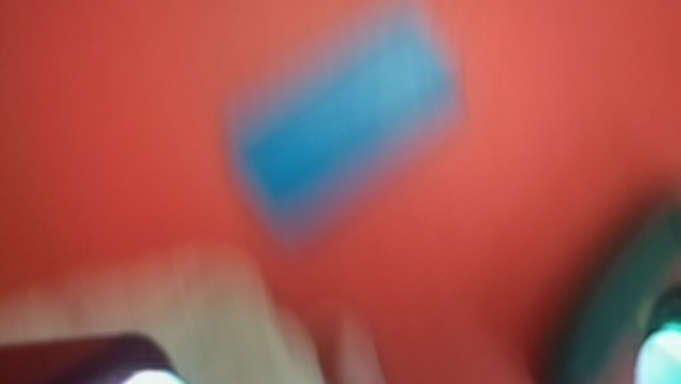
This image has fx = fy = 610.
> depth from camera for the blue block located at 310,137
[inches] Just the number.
7.0
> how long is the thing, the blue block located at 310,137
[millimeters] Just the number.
69
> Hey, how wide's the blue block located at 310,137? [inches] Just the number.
1.5
